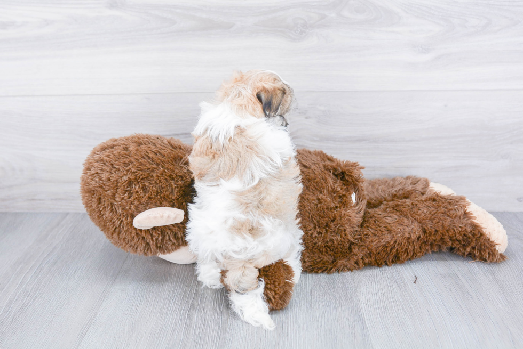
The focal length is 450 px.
depth offset the point at x=59, y=228 relative to the puppy at x=246, y=189: 23.4 centimetres
measured depth of the stuffed animal toy: 60.1 centimetres
camera depth of the point at x=366, y=6: 64.4 centimetres
